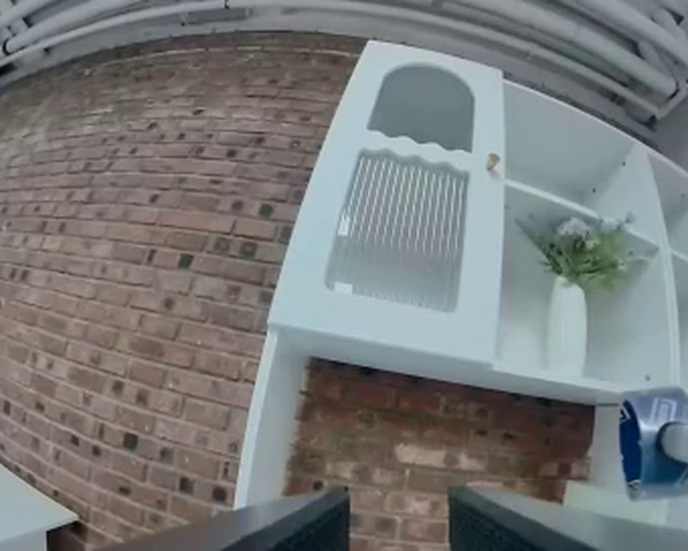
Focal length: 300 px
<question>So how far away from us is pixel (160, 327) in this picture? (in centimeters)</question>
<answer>74.9 cm from the camera.</answer>
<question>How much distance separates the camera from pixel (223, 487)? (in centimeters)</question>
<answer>Roughly 59.8 cm from the viewpoint.</answer>
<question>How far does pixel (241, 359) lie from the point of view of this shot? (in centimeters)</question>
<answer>Close to 71.0 cm.</answer>
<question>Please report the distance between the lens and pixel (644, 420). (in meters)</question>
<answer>I'd say 0.140 m.</answer>
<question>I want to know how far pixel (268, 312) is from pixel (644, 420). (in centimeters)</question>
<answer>It comes to 73.1 cm.</answer>
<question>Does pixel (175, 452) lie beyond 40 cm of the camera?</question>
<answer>Yes</answer>
